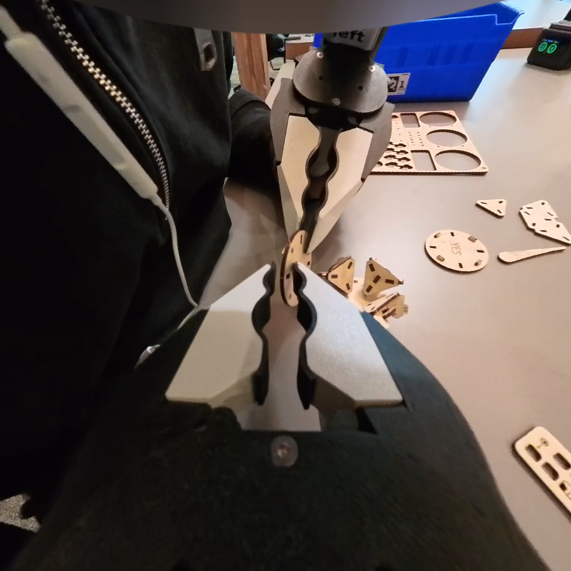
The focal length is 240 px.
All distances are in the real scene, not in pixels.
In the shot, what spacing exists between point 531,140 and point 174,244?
47.6cm

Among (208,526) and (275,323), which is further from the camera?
(275,323)

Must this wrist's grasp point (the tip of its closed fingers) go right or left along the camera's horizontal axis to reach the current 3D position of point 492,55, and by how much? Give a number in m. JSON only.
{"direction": "right", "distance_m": 0.309}

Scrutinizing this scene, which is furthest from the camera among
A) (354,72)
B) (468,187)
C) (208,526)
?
(468,187)

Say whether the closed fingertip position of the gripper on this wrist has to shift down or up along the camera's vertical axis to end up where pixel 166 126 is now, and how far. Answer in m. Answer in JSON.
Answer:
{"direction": "up", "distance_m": 0.094}

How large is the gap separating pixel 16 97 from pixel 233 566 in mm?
157

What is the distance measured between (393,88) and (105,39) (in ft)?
1.521

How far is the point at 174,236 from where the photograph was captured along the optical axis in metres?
0.181

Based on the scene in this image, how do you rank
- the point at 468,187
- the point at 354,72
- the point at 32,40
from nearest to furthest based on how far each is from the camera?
the point at 32,40, the point at 354,72, the point at 468,187

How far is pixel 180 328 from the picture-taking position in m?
0.086

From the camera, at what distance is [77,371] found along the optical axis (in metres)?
0.146

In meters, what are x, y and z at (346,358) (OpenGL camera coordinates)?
(0.019, -0.023, -0.075)

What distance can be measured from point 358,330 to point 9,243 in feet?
0.475

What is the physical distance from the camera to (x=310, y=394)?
75 mm

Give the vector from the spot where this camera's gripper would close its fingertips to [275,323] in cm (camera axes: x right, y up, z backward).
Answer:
(-0.8, -4.6, -4.8)

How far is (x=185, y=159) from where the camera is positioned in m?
0.196

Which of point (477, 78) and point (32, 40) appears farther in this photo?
point (477, 78)

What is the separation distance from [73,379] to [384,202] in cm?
31.6

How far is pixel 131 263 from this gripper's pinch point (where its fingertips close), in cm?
10.3

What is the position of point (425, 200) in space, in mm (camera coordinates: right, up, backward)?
(161, 97, -274)

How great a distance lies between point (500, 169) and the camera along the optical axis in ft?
0.973

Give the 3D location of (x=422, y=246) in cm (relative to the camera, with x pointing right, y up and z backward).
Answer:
(13.5, 3.8, -23.6)

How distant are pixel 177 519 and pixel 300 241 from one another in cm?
14.1

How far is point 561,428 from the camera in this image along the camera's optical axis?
145 millimetres

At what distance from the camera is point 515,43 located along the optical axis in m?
0.559

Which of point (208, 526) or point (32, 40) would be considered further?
point (32, 40)

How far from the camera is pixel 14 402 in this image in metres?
0.116
